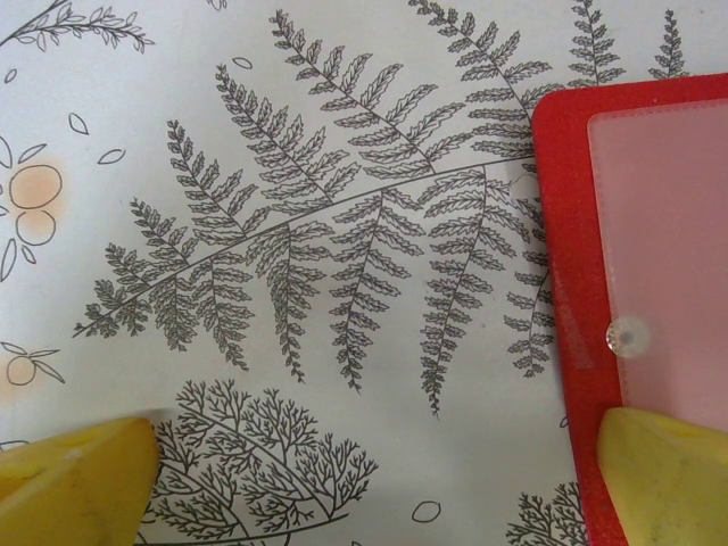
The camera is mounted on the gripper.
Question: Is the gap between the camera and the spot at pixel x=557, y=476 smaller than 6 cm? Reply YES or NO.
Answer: NO

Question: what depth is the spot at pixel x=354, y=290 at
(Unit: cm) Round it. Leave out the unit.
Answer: 10

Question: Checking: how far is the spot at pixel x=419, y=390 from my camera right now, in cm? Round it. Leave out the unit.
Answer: 10

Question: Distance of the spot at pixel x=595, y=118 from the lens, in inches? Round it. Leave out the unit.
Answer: 4

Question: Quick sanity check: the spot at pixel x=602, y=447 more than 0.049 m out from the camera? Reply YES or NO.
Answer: YES

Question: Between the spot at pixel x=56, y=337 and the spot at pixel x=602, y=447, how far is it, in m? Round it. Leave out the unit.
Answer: 0.12

